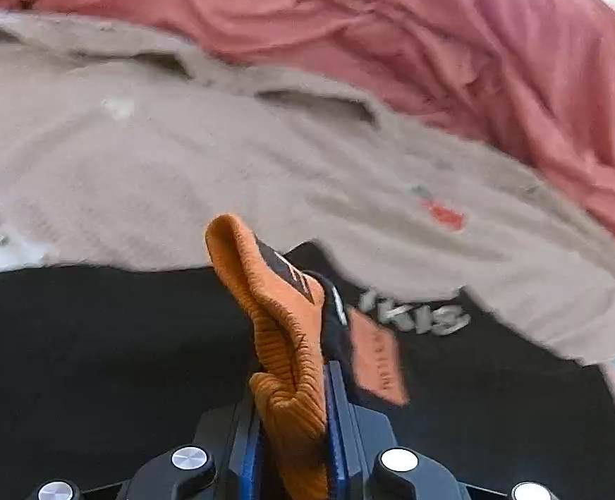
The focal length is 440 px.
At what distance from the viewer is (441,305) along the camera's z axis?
0.282 meters

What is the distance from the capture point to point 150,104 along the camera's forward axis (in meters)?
0.356

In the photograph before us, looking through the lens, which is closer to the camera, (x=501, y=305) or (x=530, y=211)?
(x=501, y=305)

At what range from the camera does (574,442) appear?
23.9cm

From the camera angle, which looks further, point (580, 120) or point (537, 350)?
point (580, 120)

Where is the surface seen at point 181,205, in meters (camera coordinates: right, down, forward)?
(-0.082, -0.030, 0.275)

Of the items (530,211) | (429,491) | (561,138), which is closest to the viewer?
(429,491)

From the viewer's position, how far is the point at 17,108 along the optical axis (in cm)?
27.4

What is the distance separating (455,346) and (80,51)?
1.385 ft

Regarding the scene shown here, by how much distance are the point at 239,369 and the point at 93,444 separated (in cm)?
7.4

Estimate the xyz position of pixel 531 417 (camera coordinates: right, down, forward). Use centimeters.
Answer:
(14.8, 10.7, 24.3)

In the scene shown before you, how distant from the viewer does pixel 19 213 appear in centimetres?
21.2

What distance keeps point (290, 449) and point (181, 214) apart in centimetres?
20.4

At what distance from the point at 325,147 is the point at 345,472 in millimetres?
369

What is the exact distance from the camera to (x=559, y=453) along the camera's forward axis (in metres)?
0.227

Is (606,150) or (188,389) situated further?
(606,150)

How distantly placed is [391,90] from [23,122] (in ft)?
1.488

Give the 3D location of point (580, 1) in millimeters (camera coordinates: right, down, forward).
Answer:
(430, -396, 501)

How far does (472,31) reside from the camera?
51.1 centimetres

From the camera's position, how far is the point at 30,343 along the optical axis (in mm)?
151

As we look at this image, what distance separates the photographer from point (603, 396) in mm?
287

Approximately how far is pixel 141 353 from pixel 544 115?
24.98 inches

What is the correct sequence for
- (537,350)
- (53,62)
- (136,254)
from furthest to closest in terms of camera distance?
(53,62)
(537,350)
(136,254)
